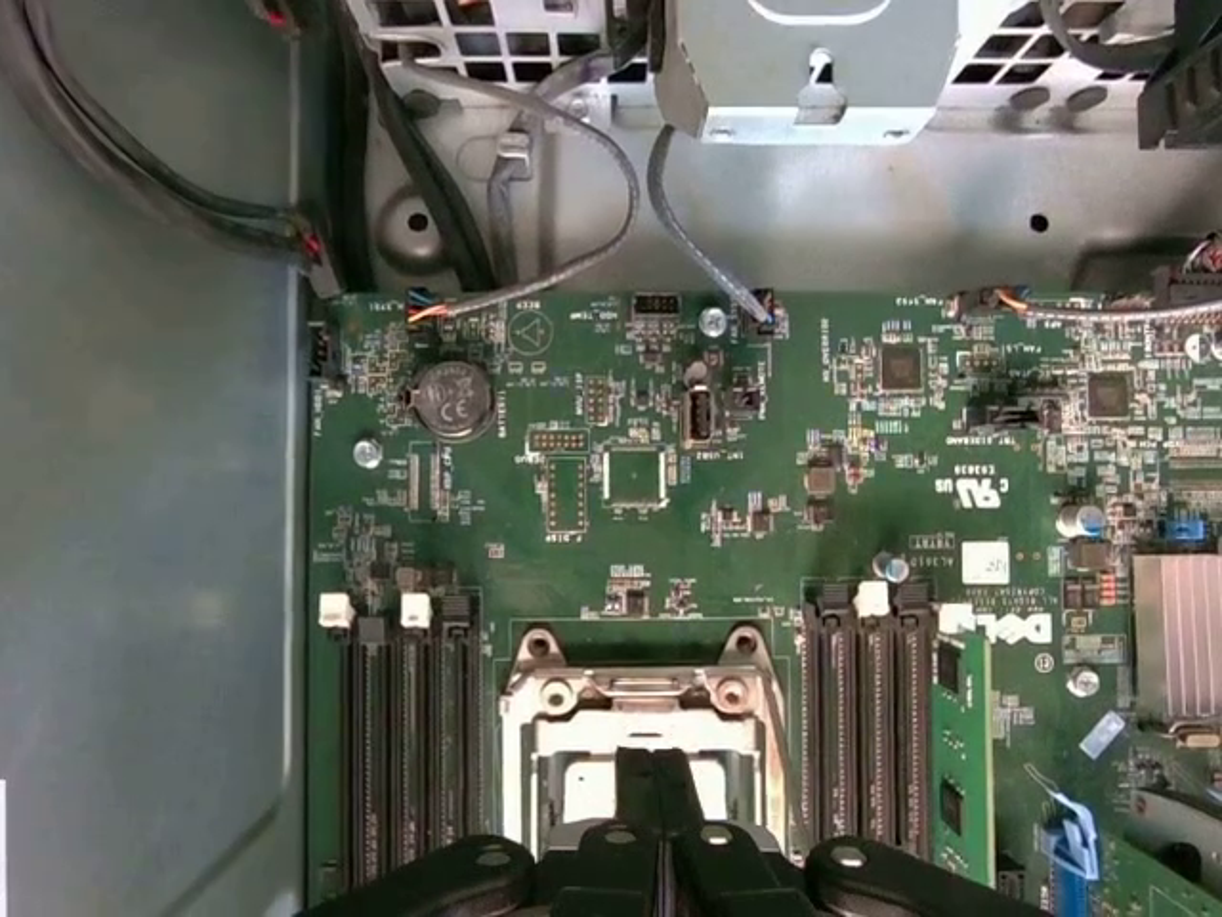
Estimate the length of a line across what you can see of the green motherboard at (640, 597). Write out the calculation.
Real span ≈ 22.9 cm
Endpoints: (310, 592), (1167, 607)
Apparent span = sqrt((1167 - 310)^2 + (607 - 592)^2) = 857 px
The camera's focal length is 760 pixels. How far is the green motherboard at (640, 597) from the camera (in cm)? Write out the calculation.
Distance from the camera = focal length * real span / apparent span = 760 * 22.9 / 857 = 20.3 cm
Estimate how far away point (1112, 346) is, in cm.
20.9
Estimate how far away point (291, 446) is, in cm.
20.0
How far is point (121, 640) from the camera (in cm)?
13.0
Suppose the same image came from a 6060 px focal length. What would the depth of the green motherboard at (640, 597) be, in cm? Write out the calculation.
Distance from the camera = focal length * real span / apparent span = 6060 * 22.9 / 857 = 161.9 cm
